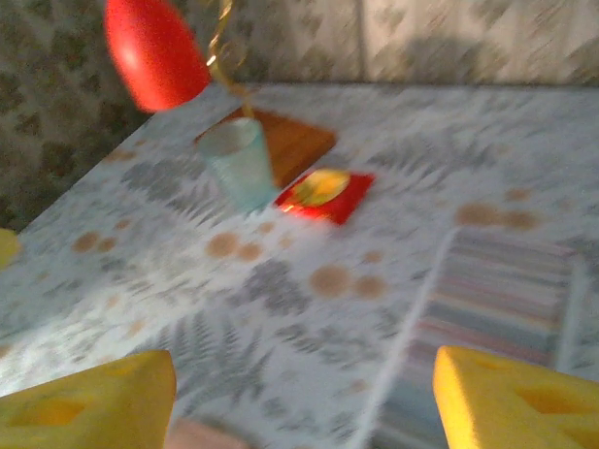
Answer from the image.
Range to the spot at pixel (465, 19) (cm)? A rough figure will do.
54
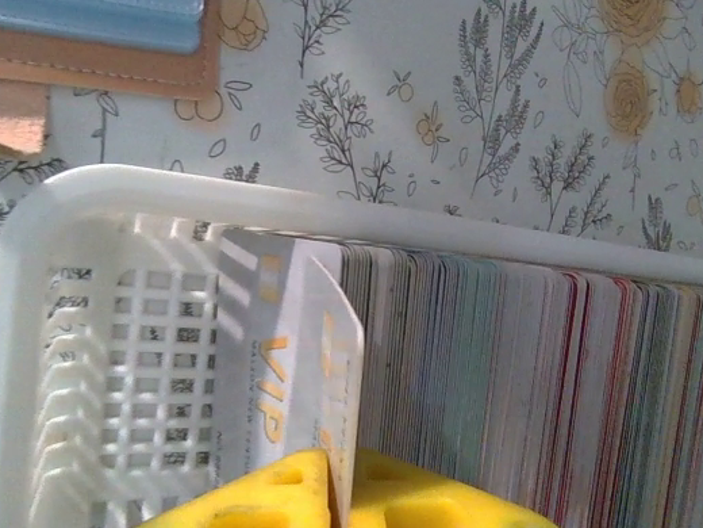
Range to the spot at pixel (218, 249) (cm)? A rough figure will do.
15
